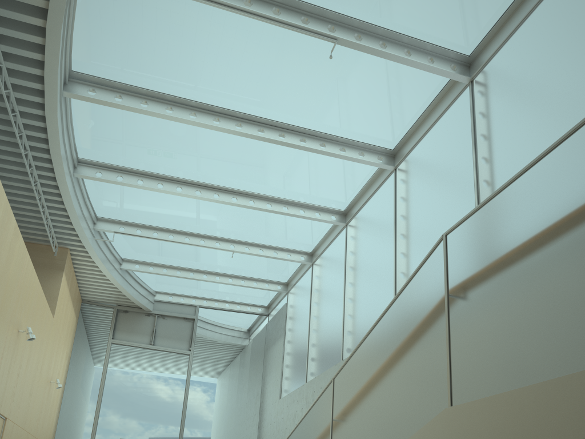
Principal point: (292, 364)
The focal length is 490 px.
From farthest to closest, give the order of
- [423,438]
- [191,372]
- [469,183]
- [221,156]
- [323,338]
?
[191,372], [323,338], [221,156], [469,183], [423,438]

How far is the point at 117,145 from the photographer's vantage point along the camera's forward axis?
7020mm

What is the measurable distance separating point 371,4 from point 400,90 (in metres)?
1.24

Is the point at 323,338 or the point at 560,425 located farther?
the point at 323,338

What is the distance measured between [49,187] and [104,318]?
505 centimetres

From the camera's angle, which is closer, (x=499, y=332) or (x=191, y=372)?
(x=499, y=332)

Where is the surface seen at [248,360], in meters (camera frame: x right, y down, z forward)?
(-1.16, -0.10, 12.91)

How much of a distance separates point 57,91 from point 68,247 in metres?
4.16

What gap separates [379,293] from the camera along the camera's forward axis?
7052 millimetres

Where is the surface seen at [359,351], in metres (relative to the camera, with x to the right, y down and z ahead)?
(0.50, -0.10, 3.62)

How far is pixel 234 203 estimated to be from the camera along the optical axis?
8068 millimetres

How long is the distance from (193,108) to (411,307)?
190 inches

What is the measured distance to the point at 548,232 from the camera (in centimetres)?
202

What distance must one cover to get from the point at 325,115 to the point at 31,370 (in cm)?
576

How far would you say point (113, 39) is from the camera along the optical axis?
531 centimetres

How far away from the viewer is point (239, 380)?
12690mm

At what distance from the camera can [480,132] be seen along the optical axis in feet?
17.3

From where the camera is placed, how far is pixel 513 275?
2182 millimetres

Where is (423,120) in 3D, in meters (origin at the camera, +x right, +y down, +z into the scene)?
(1.74, -3.26, 6.47)

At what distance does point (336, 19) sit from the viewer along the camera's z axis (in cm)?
506

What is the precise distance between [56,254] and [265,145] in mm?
4649

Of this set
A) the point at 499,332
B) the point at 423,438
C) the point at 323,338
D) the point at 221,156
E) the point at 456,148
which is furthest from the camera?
the point at 323,338

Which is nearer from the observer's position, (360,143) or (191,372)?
(360,143)
